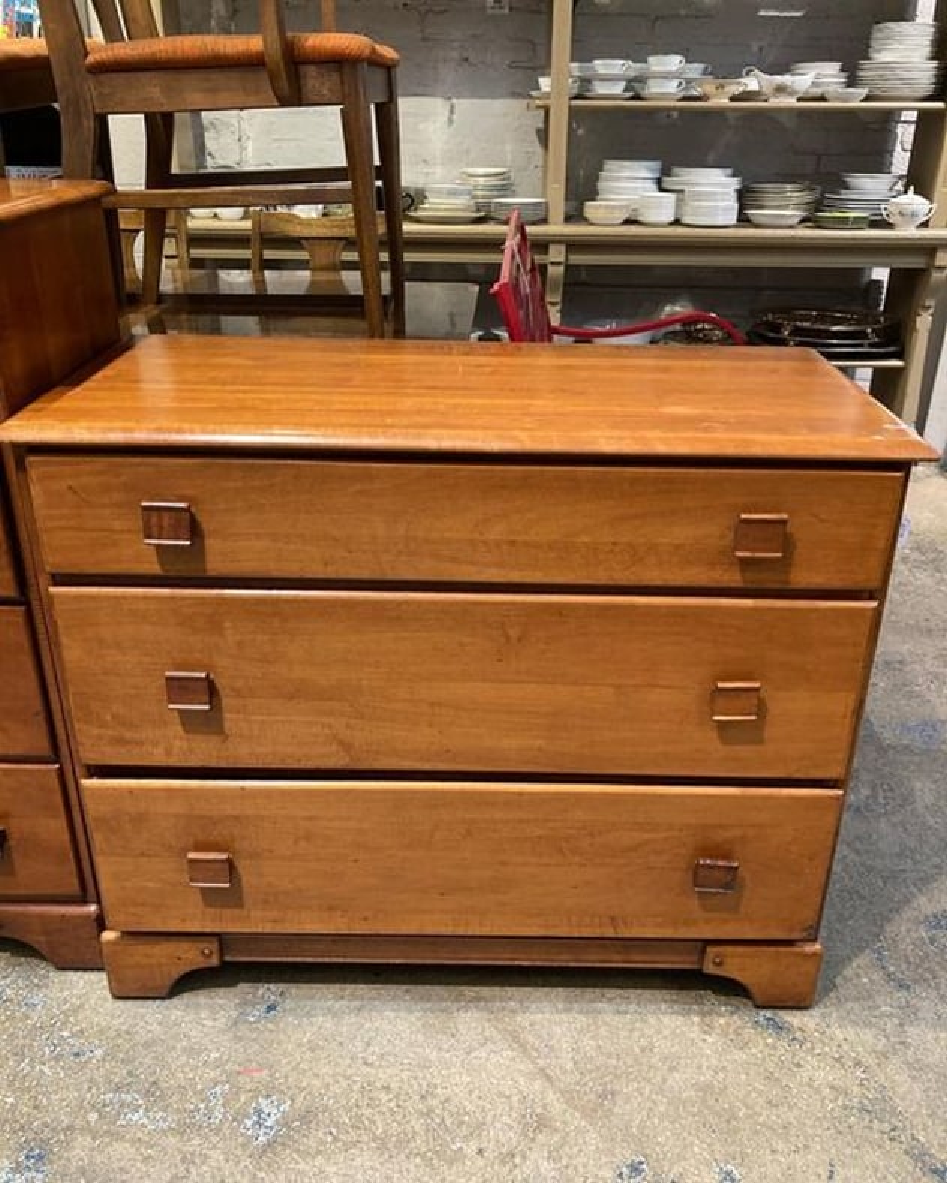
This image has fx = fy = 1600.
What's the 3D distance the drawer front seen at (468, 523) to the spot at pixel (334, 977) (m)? Somewhere around 0.68 metres.
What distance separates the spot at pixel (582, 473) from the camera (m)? Roughly 1.94 metres.
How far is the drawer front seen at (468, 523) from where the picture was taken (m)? Roughly 1.96 metres.
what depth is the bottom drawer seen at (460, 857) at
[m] Roughly 2.10 metres from the viewpoint.
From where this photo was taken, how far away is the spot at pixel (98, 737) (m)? Its depth is about 2.05 metres.
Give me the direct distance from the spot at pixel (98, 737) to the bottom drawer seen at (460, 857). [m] Straight line: 0.50 metres.
